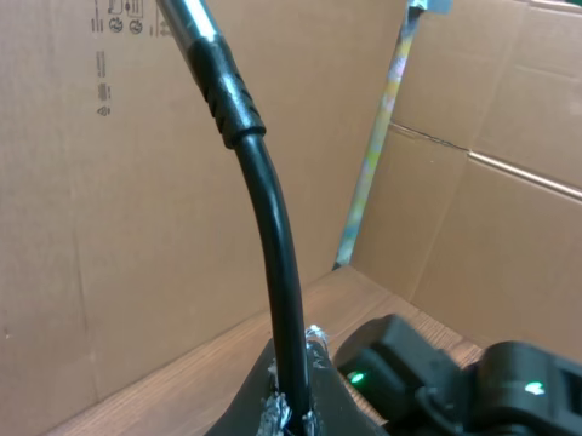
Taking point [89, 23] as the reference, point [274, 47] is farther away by 196 millimeters.
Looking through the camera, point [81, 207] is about 527 millimeters away.
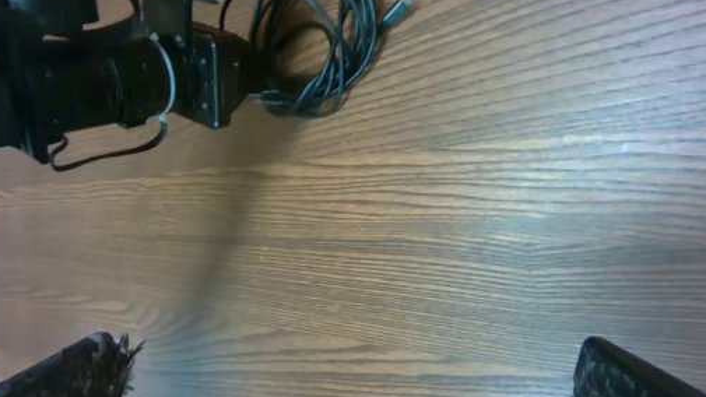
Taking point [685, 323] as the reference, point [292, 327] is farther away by 170 millimeters.
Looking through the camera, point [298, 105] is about 419 millimeters away.
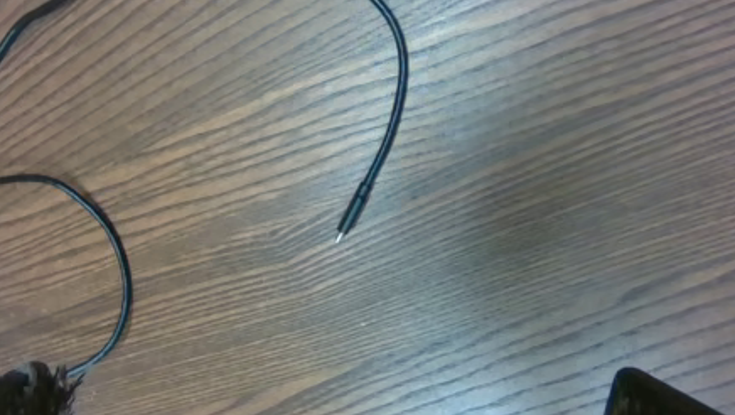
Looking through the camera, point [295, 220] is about 313 millimeters away.
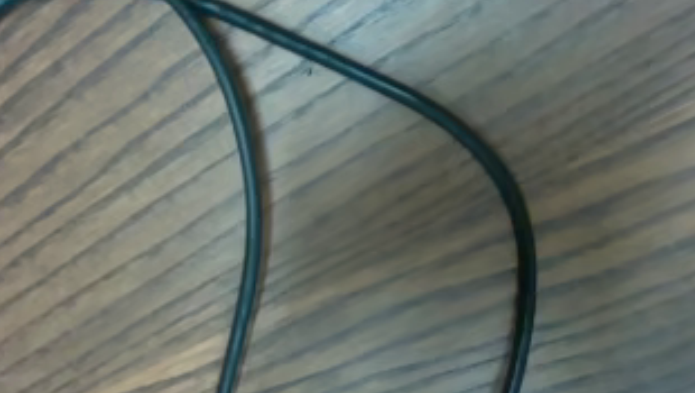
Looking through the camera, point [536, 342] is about 197 millimeters away.
